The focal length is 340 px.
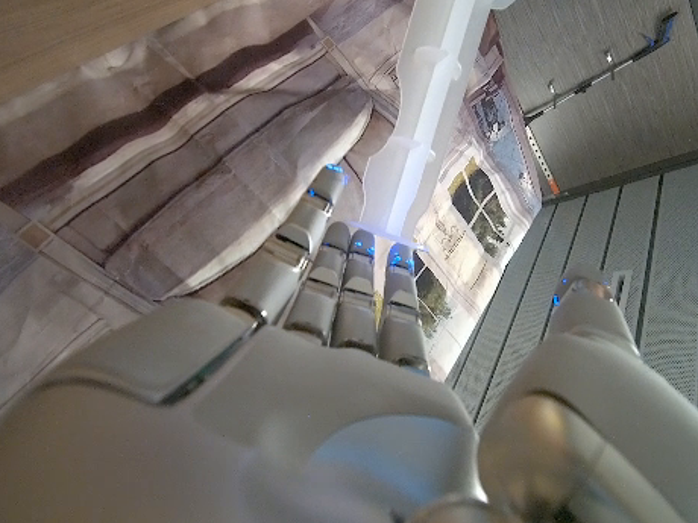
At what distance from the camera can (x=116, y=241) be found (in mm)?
456

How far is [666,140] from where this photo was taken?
1621mm

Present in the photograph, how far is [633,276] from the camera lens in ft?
4.66

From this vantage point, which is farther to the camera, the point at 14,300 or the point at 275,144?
the point at 275,144

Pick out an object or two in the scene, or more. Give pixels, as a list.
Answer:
- plunger rod [428, 90]

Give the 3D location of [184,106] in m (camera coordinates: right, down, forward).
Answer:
(-0.236, -0.209, 0.534)

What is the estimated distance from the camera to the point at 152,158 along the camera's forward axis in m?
0.49

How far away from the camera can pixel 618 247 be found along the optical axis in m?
1.58

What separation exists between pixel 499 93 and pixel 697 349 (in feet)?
3.64

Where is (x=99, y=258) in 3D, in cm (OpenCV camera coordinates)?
(-30.0, -0.3, 45.4)

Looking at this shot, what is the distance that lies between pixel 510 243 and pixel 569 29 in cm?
133.5

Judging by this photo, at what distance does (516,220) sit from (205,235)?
0.89 meters

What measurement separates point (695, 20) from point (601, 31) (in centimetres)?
35.3

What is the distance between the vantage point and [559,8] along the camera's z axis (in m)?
1.55

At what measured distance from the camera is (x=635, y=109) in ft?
5.31

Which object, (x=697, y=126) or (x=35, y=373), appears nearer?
(x=35, y=373)

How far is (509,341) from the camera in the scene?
1665 mm

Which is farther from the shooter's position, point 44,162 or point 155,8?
point 155,8
